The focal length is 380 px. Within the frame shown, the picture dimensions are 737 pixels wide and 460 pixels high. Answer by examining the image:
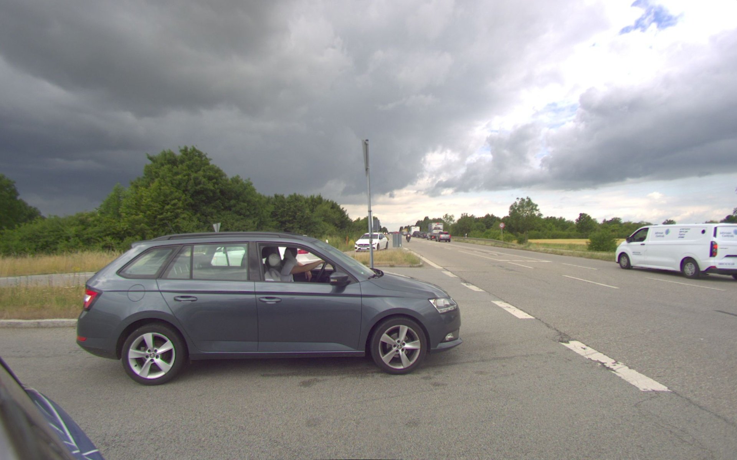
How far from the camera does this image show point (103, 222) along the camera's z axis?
2958 cm

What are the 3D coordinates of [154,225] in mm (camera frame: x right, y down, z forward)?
(-17048, -266, 31338)

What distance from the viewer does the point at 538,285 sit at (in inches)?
431

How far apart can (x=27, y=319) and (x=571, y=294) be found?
10838 mm

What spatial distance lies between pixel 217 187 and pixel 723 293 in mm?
34826

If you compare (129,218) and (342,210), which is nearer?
(129,218)

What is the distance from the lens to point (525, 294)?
9.03 meters

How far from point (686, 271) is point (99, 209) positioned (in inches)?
1563

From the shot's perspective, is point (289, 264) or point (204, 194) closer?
point (289, 264)

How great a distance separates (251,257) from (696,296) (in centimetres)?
1067

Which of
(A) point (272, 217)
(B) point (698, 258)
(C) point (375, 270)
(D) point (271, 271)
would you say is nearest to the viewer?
(D) point (271, 271)

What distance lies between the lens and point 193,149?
119 feet

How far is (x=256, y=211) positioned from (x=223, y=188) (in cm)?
382

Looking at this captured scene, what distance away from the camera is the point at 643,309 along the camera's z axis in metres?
7.44

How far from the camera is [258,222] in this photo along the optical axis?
37.6 m

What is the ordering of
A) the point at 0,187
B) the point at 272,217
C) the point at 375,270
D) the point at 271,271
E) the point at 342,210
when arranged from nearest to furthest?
the point at 271,271
the point at 375,270
the point at 0,187
the point at 272,217
the point at 342,210

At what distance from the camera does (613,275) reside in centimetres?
1386

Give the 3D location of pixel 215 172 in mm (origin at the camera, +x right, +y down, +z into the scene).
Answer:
(-14080, -5247, 36489)

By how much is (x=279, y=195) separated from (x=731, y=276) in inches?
1521

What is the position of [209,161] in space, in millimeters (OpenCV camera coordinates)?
(-14937, -6364, 37423)

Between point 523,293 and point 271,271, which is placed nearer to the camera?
point 271,271

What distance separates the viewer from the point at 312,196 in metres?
58.6

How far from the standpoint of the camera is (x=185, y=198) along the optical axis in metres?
32.7
